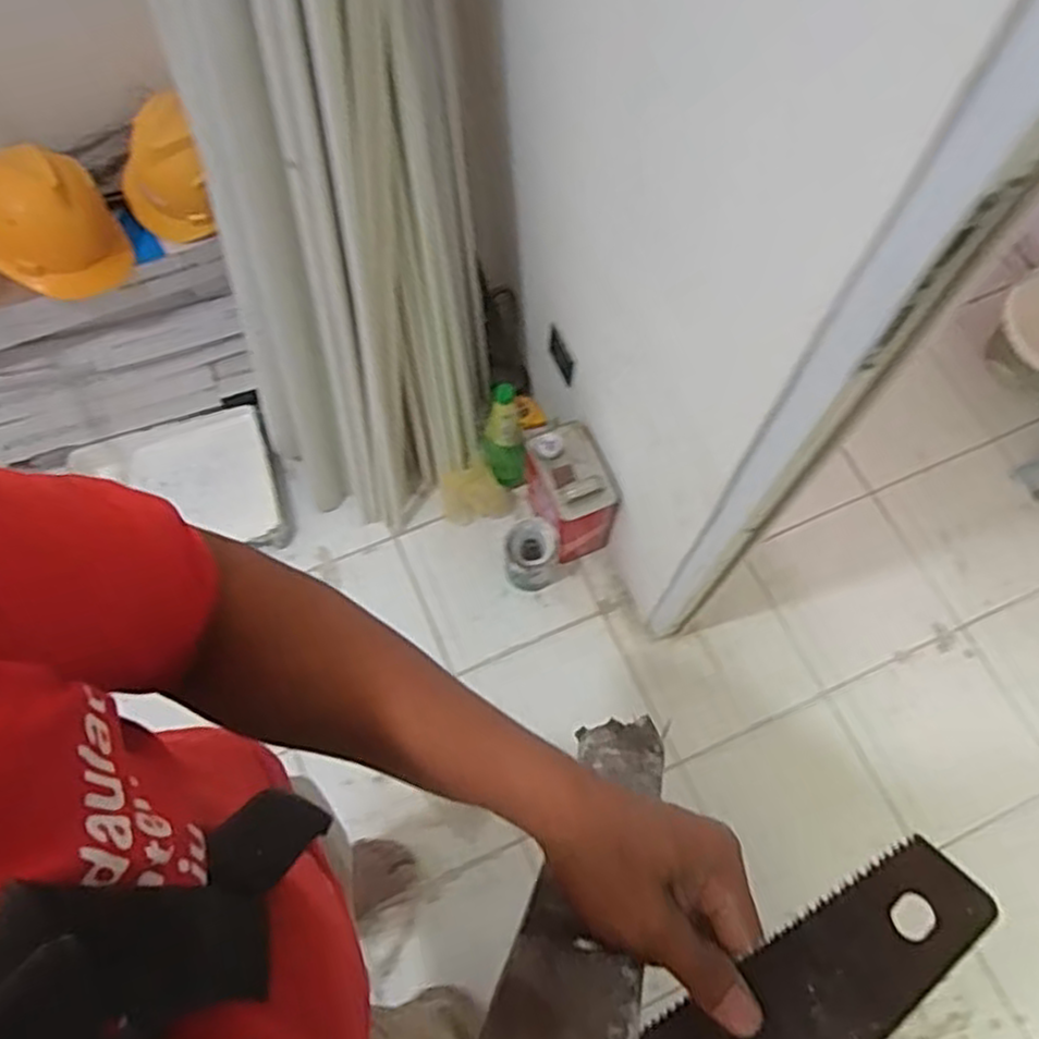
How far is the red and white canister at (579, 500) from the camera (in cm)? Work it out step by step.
Edges: (544, 427), (600, 549)
Physical size: about 25.0 cm
Size in pixels = sqrt((600 - 544)^2 + (549 - 427)^2) = 134 px
Focal length: about 790 px
Distance = focal length * physical size / size in pixels = 790 * 25.0 / 134 = 147.4 cm
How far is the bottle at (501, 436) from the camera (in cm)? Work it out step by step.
Edges: (496, 385), (511, 490)
Physical size: about 19.8 cm
Size in pixels = sqrt((511 - 496)^2 + (490 - 385)^2) = 106 px
Distance = focal length * physical size / size in pixels = 790 * 19.8 / 106 = 147.6 cm
